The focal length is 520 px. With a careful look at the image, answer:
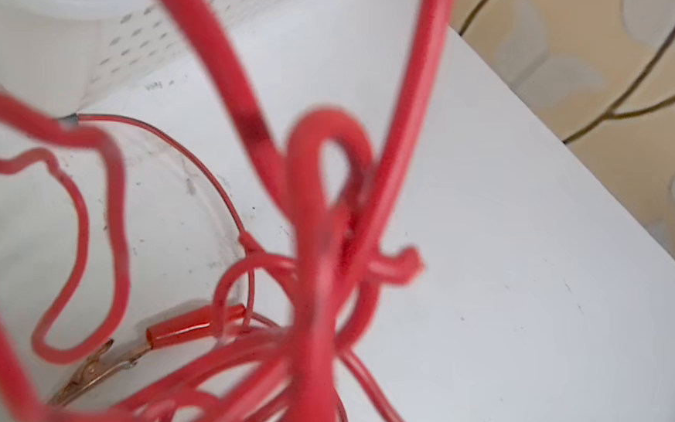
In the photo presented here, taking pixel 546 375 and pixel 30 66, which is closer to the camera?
pixel 30 66

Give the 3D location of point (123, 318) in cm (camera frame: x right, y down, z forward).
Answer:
(-8.8, 4.1, 20.0)

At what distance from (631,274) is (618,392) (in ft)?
0.318

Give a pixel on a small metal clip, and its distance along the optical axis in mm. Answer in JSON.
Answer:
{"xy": [93, 365], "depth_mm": 186}

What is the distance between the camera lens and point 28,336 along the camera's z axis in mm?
180

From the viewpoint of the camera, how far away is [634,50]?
44.9 cm

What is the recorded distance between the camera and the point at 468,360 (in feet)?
0.924

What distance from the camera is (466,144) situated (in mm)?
371

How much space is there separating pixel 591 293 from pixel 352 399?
20.5cm

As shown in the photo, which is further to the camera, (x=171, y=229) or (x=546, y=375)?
(x=546, y=375)

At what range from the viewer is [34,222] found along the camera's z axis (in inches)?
7.87

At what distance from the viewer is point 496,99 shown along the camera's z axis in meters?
0.420

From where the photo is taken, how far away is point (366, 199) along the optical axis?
80 mm

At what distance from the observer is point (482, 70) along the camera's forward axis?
1.411 ft

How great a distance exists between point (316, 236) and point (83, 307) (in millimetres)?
166

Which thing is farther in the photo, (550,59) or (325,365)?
(550,59)

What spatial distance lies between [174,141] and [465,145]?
20.6 cm

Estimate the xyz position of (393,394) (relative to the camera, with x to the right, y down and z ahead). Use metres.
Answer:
(0.025, 0.082, 0.248)
